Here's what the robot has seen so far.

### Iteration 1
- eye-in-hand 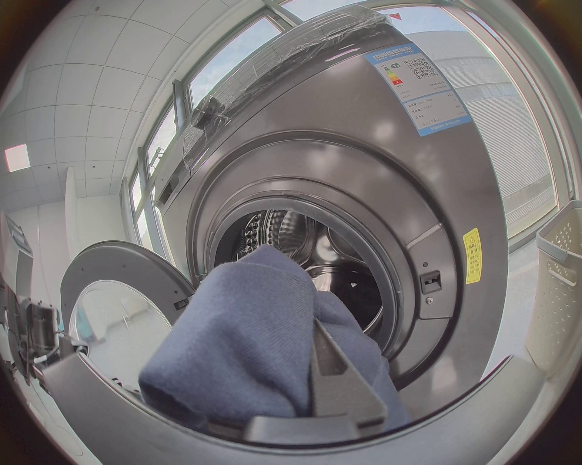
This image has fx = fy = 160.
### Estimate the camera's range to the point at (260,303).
0.066 metres

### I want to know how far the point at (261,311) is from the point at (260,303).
0.004 metres

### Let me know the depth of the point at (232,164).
0.208 metres


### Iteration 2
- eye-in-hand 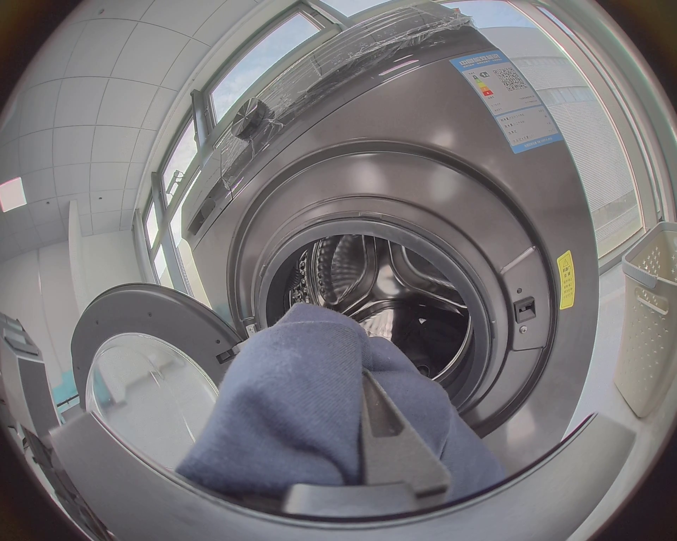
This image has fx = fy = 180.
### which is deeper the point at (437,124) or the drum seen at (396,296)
the drum seen at (396,296)


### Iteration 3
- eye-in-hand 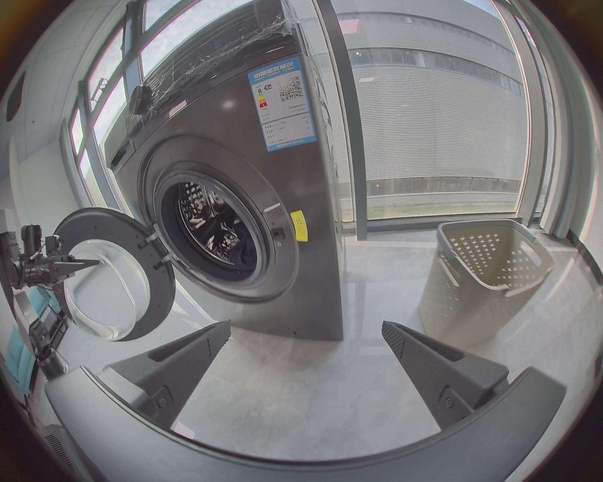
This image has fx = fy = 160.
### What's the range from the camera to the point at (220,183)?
0.253 metres

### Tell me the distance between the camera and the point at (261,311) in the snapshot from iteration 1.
0.064 metres

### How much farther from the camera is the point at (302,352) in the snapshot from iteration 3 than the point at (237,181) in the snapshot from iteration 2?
0.289 metres


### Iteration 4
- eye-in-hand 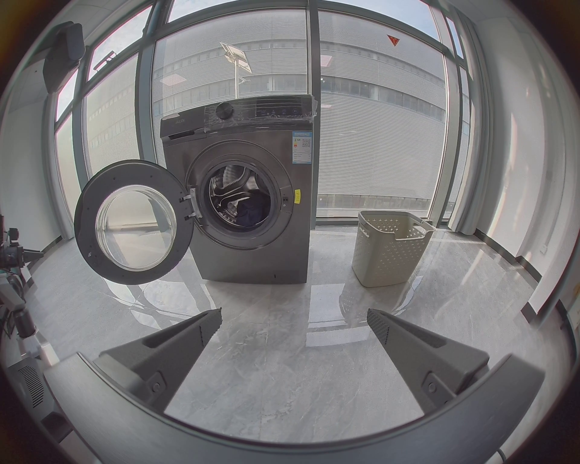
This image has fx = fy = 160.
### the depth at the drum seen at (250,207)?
0.651 metres

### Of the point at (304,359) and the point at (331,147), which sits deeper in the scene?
the point at (331,147)

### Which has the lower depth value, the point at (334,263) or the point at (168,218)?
the point at (168,218)

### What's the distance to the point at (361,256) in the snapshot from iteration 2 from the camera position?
0.496 metres

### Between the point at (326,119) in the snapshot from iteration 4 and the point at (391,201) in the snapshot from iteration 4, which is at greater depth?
the point at (391,201) in the snapshot from iteration 4

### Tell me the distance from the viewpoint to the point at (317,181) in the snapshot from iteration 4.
1.179 metres

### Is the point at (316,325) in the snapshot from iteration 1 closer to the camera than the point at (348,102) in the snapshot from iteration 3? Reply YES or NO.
YES

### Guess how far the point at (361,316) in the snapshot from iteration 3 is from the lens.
0.583 metres

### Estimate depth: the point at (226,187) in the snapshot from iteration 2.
0.237 metres

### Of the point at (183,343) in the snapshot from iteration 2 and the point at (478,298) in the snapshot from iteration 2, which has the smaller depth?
the point at (478,298) in the snapshot from iteration 2

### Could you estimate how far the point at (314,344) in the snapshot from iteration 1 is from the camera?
0.064 metres

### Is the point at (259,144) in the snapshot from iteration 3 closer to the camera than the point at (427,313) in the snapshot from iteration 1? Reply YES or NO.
NO

